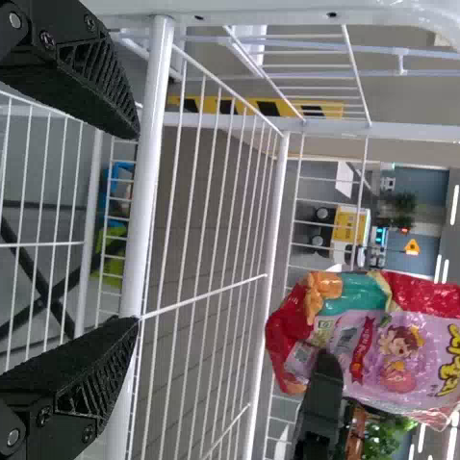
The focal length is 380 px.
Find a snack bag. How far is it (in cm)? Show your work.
Location: (415, 342)
Opposite edges: (377, 407), (409, 276)
Span in the image = √((409 - 377)² + (407 - 276)²) = 135 px
True span ≈ 12.1 cm
Distance from the camera = focal length · true span / span in the image = 380 · 12.1 / 135 = 34.1 cm
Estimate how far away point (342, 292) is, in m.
0.33
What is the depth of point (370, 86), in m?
1.44
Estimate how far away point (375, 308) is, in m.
0.34
